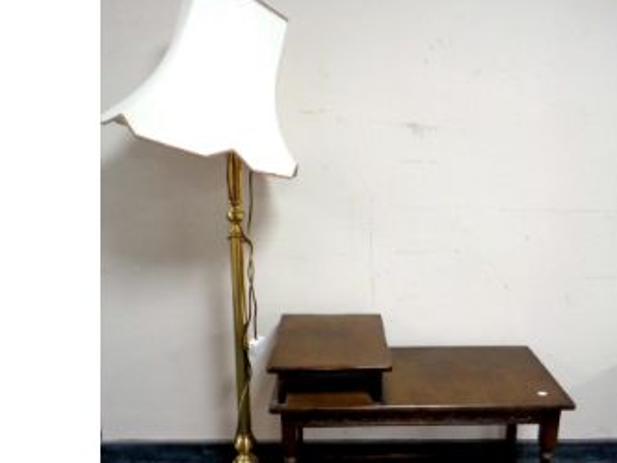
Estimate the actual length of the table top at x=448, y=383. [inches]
close to 33.9 inches
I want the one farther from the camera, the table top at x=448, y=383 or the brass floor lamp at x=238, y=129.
The farther one is the table top.
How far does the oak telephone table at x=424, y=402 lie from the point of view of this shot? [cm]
Roughly 164.9 centimeters.
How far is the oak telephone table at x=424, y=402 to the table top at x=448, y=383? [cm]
Approximately 13.5 centimeters.
